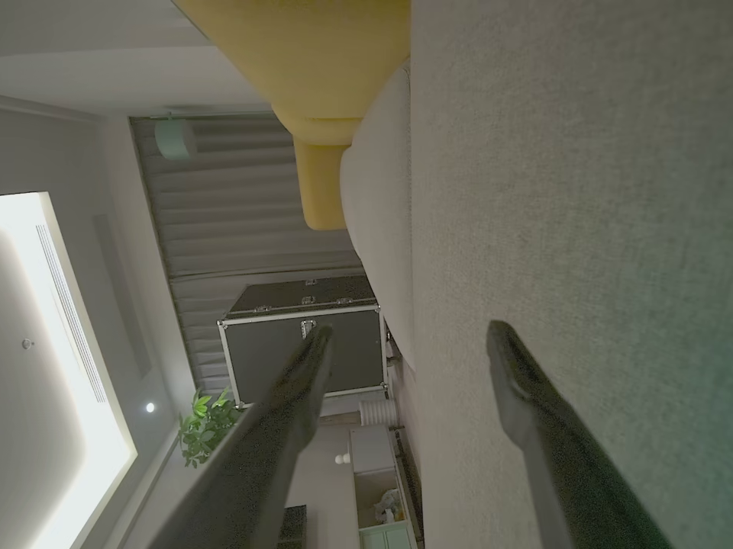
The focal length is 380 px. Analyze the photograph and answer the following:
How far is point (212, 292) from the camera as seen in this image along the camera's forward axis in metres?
3.779

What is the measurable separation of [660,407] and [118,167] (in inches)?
160.17

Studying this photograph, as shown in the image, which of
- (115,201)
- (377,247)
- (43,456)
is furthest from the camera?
(115,201)

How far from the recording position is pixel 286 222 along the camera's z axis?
3660mm

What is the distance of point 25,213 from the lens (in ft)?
8.857

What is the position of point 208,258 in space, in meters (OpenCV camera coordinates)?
(-1.468, -0.137, 3.702)

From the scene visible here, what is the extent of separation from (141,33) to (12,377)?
2.257 metres

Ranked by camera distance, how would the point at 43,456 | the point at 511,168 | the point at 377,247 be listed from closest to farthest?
1. the point at 511,168
2. the point at 377,247
3. the point at 43,456

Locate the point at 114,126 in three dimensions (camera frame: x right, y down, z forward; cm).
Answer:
(-205.4, -120.8, 334.5)

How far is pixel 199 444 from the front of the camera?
3.187 meters

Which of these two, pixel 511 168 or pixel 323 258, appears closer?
pixel 511 168

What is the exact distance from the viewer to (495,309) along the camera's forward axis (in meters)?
0.194

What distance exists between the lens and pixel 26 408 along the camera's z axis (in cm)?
253.2

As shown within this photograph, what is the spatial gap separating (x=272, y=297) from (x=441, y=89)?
2978 millimetres

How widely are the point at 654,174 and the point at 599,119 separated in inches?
1.14

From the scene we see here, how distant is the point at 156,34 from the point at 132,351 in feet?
9.177

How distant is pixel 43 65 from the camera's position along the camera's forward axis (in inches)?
69.13

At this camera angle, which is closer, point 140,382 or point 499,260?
point 499,260

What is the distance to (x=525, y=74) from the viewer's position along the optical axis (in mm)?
154

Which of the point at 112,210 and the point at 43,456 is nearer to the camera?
the point at 43,456

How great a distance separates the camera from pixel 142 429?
3.467m

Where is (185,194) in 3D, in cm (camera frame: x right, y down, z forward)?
(-159.3, -69.7, 356.3)

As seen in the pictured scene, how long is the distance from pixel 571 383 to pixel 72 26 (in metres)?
2.135
